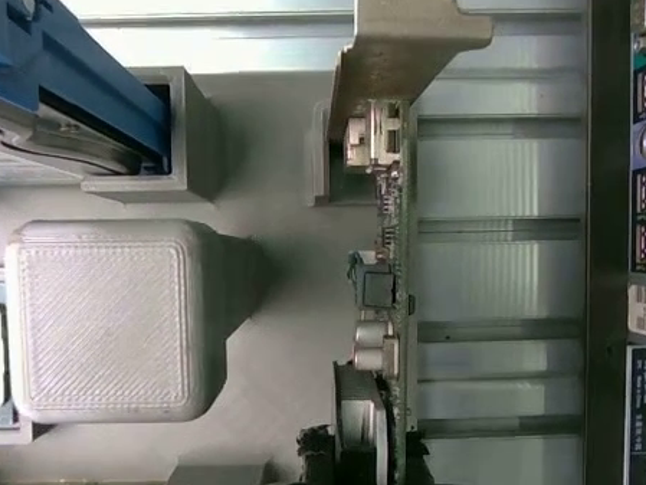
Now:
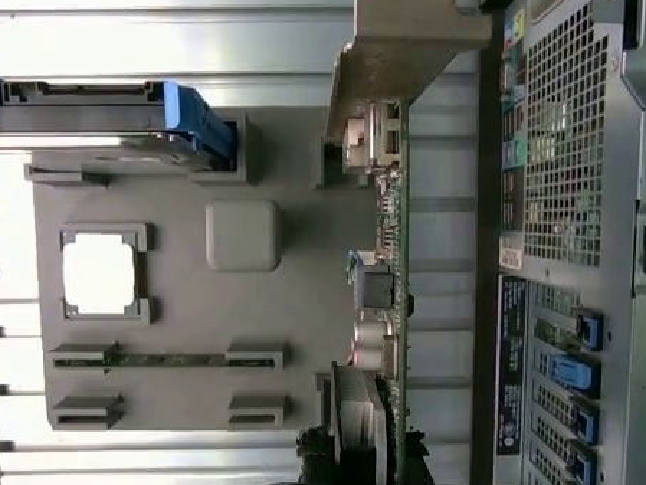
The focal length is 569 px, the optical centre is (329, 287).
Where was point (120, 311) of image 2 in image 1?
out of view
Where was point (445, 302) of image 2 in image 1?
[530, 391]
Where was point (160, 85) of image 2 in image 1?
out of view
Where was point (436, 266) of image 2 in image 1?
[516, 332]
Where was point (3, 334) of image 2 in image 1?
out of view
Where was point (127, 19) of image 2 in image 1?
out of view
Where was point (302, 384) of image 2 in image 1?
out of view
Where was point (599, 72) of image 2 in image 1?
out of view
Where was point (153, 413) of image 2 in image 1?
out of view
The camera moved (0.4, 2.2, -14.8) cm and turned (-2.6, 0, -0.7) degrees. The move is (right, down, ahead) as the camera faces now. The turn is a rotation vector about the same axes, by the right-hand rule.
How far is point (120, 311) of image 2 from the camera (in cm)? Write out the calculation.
Match in image 1: out of view, so can't triangulate
Depth by eye ≈ 35.6 cm
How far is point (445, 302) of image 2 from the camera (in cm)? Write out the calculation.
Match in image 1: (530, 391)
Lens distortion: small
Without the rotation = (530, 391) rotated by (2.6, 0, 0.7) degrees = (527, 367)
Disparity in x = 527 − 445 = 82 px
Pixels from centre = 527 − 329 = 198 px
Depth = (focal length × move right − pixels from centre × move ahead) ÷ disparity = (569 × 0.4 − 198 × (-14.8)) ÷ 82 = (227.6 − (-2930.4)) ÷ 82 = 3158 ÷ 82 = 38.5 cm
